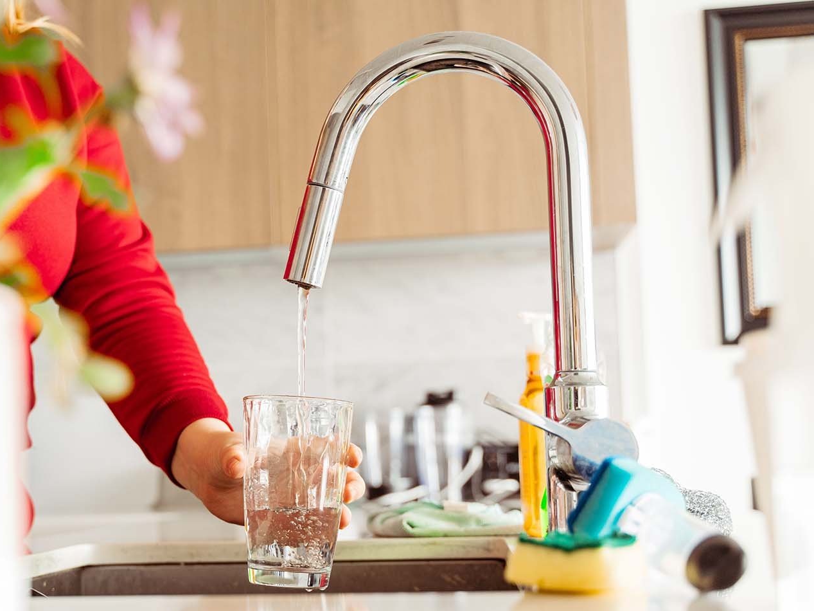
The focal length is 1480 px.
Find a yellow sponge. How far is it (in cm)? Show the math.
Position in the image: (576, 563)
Edges: (506, 563), (644, 563)
Size in pixels = 644 - 506 = 138 px
Actual size ≈ 9.4 cm
Depth = focal length · actual size / size in pixels = 1480 · 9.4 / 138 = 100.8 cm
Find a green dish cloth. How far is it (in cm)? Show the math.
Position in the image: (445, 521)
Edges: (368, 521), (522, 521)
Size in pixels = 522 - 368 = 154 px
Actual size ≈ 16.5 cm
Depth = focal length · actual size / size in pixels = 1480 · 16.5 / 154 = 158.6 cm
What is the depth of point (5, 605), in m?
0.81
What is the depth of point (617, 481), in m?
1.00
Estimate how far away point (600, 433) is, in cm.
108.2
